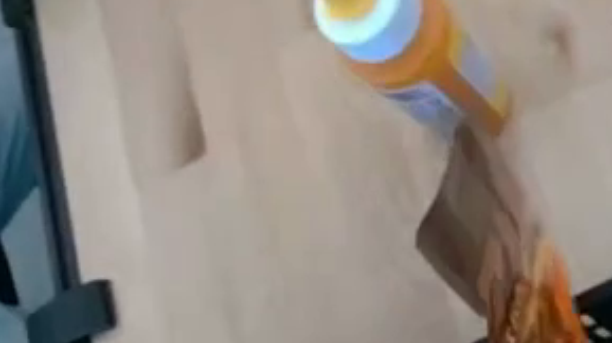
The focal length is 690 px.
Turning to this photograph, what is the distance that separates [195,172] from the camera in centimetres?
34.0

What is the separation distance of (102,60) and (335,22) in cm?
22.8

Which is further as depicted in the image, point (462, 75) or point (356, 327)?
point (356, 327)

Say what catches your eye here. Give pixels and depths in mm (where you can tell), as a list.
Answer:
- small orange bottle (401, 30): 192 mm
- brown-orange packet (483, 233)

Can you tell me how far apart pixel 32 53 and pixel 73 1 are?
3.9 cm

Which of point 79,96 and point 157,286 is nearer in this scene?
point 157,286

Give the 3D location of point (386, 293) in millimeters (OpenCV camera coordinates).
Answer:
(33, 49, 273)

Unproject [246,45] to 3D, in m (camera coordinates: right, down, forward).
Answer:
(-0.026, -0.058, 0.339)

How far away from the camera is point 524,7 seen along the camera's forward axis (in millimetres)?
267

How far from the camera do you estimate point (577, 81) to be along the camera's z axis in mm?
249

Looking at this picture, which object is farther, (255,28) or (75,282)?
(75,282)

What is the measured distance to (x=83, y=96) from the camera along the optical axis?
392 mm

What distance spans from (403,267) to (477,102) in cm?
7.5

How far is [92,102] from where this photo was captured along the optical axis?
38.8 centimetres

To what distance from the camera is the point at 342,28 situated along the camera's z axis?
0.191 m

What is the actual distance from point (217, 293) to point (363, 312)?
7.6cm

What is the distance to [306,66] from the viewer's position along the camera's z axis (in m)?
0.318

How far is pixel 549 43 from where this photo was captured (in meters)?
0.258
